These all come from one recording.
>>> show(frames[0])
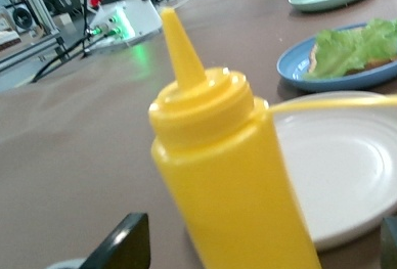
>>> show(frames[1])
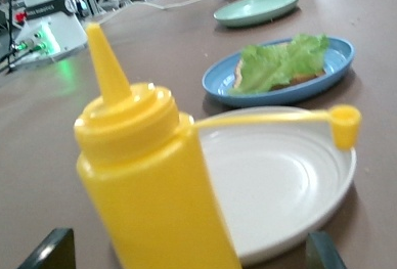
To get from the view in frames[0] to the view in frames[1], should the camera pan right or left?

right

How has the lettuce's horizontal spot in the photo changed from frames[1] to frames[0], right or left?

right

